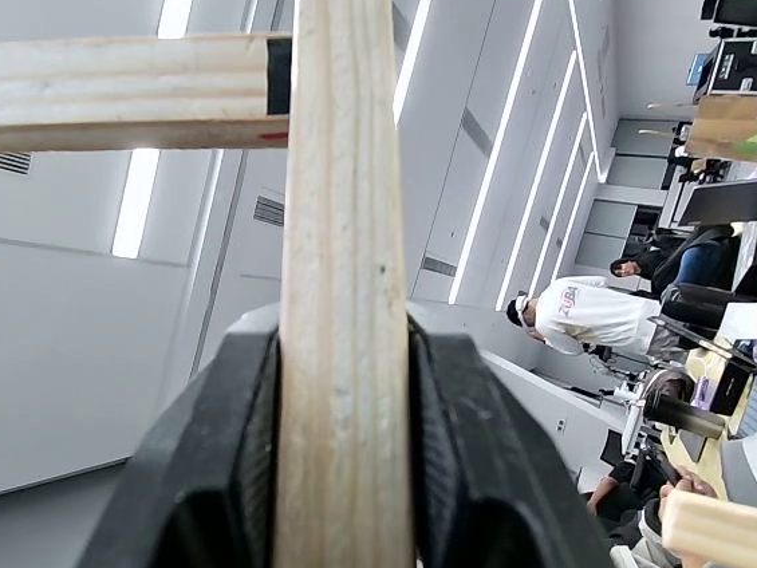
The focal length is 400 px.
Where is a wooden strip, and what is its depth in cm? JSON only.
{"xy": [343, 541], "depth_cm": 6.5}
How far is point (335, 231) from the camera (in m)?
0.079
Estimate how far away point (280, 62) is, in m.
0.103
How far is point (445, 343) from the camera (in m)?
0.071
